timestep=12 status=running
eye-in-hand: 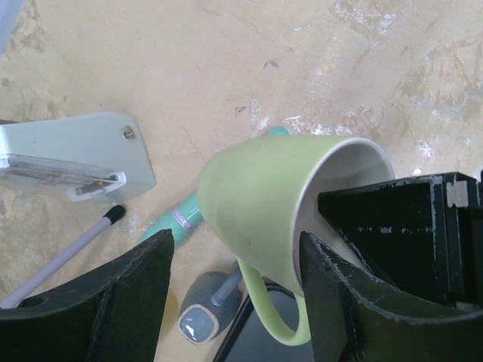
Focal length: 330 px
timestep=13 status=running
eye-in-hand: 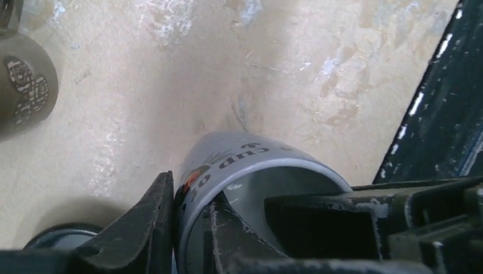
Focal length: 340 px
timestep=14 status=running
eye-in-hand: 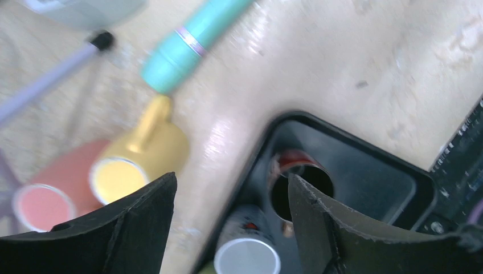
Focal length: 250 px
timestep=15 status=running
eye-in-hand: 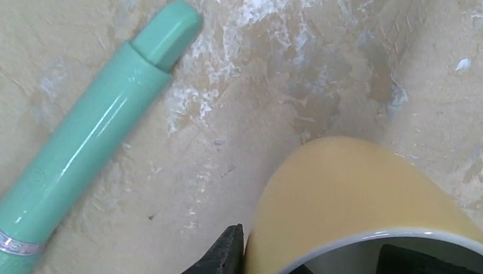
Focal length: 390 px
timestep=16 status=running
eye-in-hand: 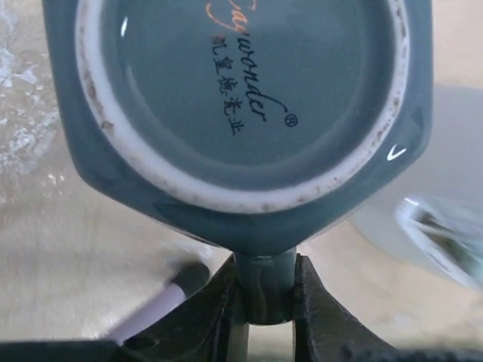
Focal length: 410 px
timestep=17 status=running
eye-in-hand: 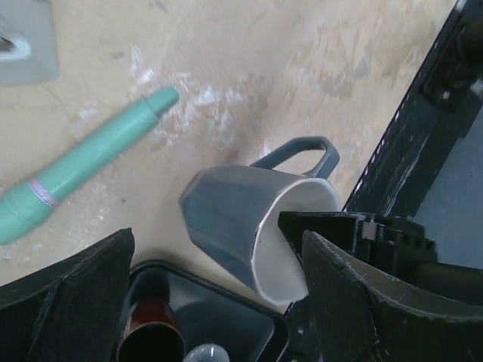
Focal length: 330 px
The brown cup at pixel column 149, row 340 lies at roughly 367 millimetres from the camera.
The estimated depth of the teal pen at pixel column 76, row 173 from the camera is 321 millimetres.
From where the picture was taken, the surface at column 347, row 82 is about 432 millimetres away.
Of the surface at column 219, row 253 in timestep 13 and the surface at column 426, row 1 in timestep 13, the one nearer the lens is the surface at column 219, row 253 in timestep 13.
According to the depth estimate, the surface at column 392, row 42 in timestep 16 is 83 millimetres from the camera.
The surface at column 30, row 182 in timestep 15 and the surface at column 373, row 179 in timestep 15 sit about 196 millimetres from each other.
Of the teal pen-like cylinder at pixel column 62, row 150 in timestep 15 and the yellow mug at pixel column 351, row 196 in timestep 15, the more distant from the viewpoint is the teal pen-like cylinder.
